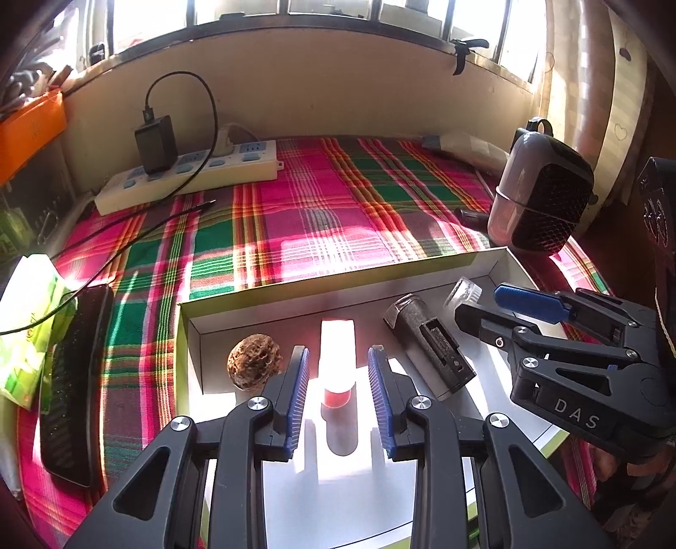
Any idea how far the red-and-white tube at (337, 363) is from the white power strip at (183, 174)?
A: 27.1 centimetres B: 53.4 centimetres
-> A
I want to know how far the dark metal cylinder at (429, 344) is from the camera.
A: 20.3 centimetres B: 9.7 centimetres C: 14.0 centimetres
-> C
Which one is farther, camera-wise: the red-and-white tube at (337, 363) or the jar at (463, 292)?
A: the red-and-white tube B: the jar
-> B
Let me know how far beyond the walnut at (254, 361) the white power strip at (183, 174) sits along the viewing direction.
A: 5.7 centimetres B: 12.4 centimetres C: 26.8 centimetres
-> B
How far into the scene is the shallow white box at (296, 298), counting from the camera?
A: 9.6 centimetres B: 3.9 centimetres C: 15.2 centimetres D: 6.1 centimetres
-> C
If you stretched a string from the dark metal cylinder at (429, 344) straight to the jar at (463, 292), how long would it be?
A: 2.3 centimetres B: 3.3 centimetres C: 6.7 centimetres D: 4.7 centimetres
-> D
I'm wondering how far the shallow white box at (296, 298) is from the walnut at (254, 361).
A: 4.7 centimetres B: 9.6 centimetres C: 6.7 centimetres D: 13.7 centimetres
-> A
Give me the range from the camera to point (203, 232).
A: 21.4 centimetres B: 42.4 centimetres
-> A
